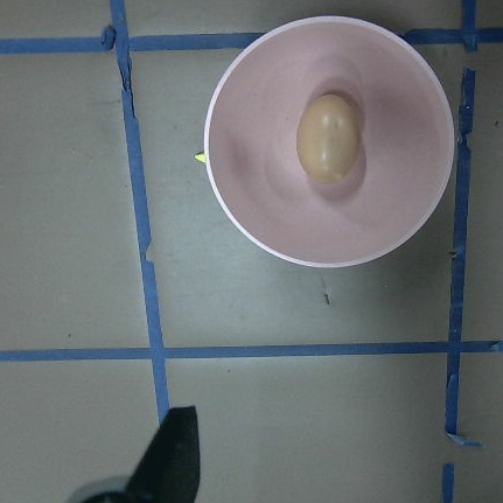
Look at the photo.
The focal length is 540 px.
Operator: To sit in the horizontal centre of the image, should the pink bowl at <349, 222> move right or left?
Robot: left
Operator: To reach the pink bowl at <349, 222>, does the gripper need to move down or up in the image?
Robot: up
Operator: In this gripper-camera shot, is the egg positioned within 20 in of the fingertips, measured point to point?
Robot: Yes
